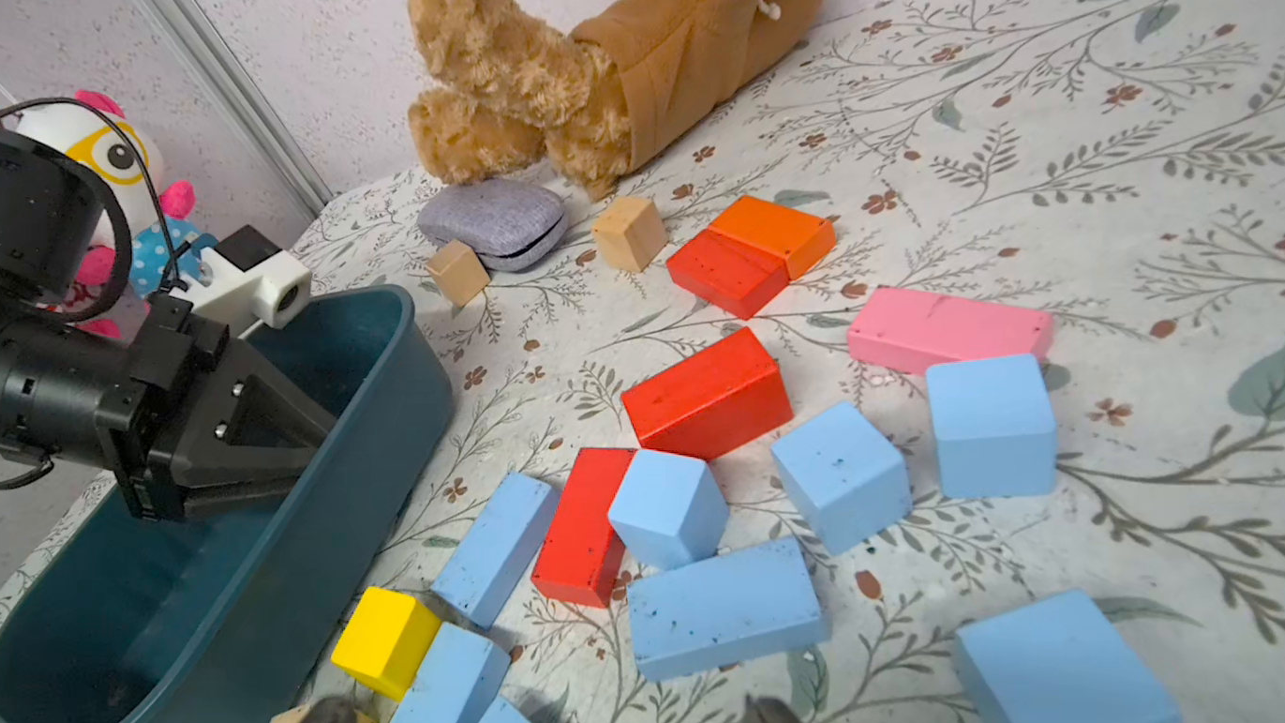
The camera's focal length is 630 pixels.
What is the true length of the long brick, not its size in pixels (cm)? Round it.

6

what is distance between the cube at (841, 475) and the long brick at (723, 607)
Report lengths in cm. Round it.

5

